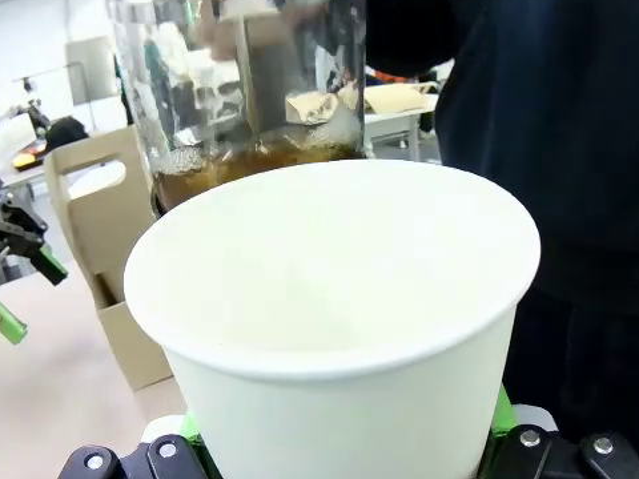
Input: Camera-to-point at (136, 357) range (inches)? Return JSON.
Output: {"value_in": 16.3}
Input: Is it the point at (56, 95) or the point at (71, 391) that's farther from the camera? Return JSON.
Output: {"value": "point at (56, 95)"}
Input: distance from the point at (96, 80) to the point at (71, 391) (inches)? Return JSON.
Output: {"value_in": 242.3}
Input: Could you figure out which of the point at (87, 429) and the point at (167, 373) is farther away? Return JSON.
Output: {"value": "point at (167, 373)"}
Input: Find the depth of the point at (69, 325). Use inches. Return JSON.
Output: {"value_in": 21.7}
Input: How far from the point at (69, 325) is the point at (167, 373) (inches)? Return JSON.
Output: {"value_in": 8.1}
